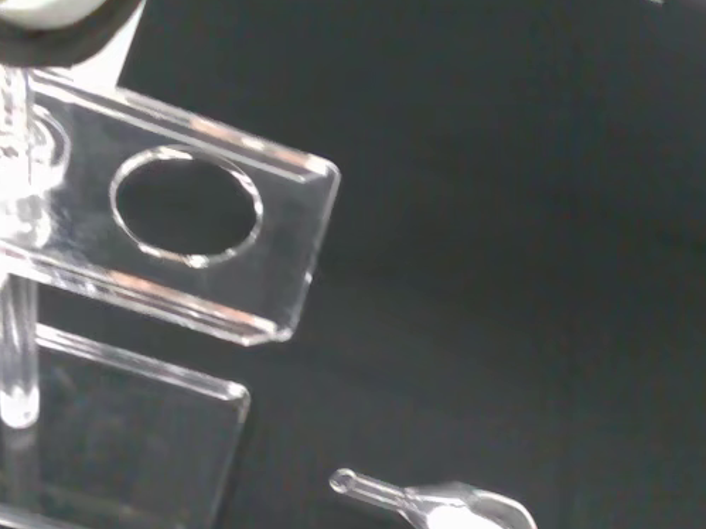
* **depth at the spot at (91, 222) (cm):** 26
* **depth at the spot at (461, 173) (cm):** 59
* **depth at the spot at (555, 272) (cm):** 56
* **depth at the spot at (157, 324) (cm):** 45
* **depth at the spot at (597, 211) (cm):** 60
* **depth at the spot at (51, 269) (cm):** 25
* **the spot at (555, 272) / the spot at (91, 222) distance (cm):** 37
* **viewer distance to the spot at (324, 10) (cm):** 65
